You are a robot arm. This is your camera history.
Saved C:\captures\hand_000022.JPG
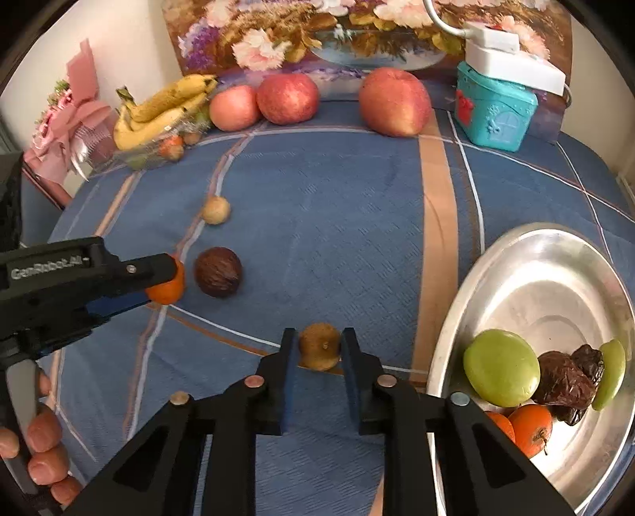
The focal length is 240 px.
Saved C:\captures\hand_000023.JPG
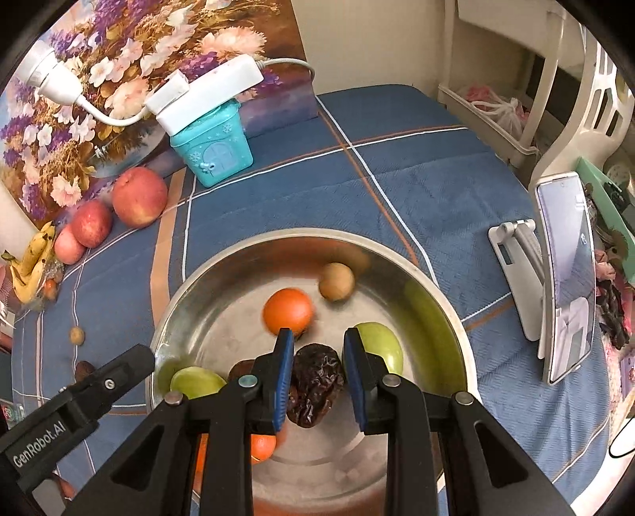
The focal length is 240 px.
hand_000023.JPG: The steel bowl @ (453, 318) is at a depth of 13.2 cm.
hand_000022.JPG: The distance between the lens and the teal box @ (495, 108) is 14.6 cm.
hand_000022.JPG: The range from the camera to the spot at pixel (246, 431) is 5.4 cm.
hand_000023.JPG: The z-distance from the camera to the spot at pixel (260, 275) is 18.8 cm.
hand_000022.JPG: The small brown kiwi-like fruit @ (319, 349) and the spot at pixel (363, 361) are 3.3 cm apart.
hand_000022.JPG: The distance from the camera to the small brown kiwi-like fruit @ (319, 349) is 11.8 cm.
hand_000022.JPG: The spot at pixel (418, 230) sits 15.7 cm from the camera.
